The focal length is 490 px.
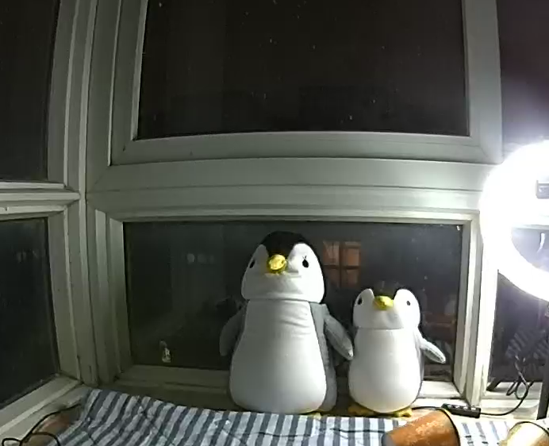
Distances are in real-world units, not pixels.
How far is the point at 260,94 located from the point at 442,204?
36.4 centimetres

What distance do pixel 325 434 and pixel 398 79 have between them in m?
0.58

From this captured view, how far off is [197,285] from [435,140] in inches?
19.63

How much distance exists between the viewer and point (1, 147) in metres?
0.73

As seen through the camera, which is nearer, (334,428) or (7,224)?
(334,428)

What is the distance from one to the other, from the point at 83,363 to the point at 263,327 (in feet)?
1.29

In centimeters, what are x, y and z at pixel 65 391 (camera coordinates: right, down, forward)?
(-39.5, 29.4, 80.9)

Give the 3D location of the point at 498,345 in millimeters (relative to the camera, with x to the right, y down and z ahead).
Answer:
(394, 208, 776)

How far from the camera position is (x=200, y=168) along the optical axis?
2.743 ft

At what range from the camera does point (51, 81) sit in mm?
841

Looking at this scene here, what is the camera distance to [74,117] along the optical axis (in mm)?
855

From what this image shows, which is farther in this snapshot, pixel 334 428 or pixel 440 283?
pixel 440 283

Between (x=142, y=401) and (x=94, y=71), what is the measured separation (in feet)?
1.99

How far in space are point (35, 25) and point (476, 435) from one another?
39.94 inches

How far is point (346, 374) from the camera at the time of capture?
76.3 cm

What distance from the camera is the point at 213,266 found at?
2.952 ft

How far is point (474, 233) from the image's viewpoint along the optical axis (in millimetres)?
764

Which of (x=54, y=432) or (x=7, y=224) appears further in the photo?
(x=7, y=224)

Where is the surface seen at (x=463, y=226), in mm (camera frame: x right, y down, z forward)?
(319, 0, 788)

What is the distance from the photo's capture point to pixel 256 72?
0.85 meters

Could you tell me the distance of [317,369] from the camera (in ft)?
2.39

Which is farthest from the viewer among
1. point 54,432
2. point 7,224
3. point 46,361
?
point 46,361

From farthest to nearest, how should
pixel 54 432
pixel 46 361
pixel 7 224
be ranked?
pixel 46 361 > pixel 7 224 > pixel 54 432
